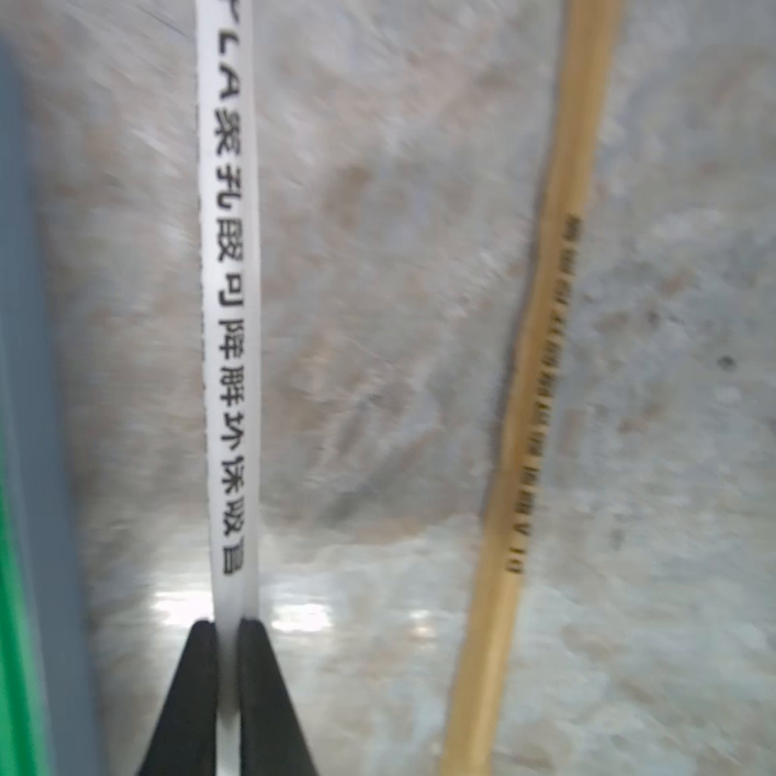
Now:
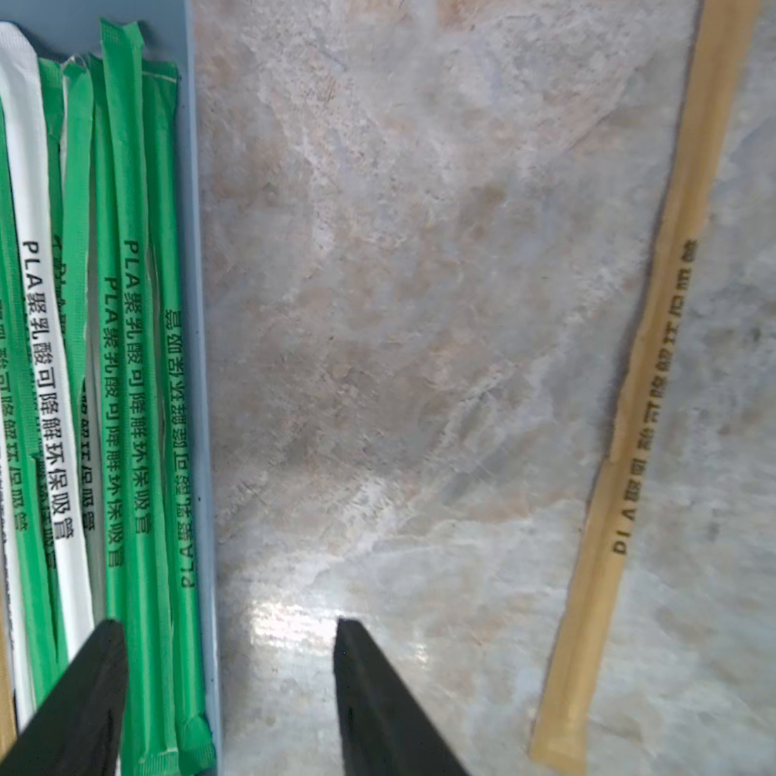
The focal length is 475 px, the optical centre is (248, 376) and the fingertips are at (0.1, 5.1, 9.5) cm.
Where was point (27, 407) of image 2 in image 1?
out of view
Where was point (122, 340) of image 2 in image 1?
out of view
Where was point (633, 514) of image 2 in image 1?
[528, 528]
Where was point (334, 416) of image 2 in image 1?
[202, 438]
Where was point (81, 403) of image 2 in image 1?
out of view
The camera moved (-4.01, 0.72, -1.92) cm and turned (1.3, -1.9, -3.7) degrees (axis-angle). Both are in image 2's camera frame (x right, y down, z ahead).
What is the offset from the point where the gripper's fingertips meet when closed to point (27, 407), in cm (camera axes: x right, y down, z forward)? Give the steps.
Same point in image 1: out of view, so can't triangulate
Depth: about 16.6 cm
Right of the camera = (x - centre x) * depth / focal length = (27 - 248) * 16.6 / 475 = -7.7 cm
Down from the camera = (y - centre y) * depth / focal length = (407 - 376) * 16.6 / 475 = 1.1 cm
Offset = (right, down, depth) - fingertips = (-7.7, 1.1, 16.6) - (0.1, 5.1, 9.5) = (-7.8, -4.0, 7.1) cm
Is that point where the fingertips would close? no
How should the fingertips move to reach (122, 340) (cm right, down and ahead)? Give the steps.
Same point in image 1: out of view, so can't triangulate
Depth: about 16.1 cm
Right of the camera = (x - centre x) * depth / focal length = (122 - 248) * 16.1 / 475 = -4.3 cm
Down from the camera = (y - centre y) * depth / focal length = (340 - 376) * 16.1 / 475 = -1.2 cm
Offset = (right, down, depth) - fingertips = (-4.3, -1.2, 16.1) - (0.1, 5.1, 9.5) = (-4.4, -6.3, 6.6) cm
Is that point where the fingertips would close? no
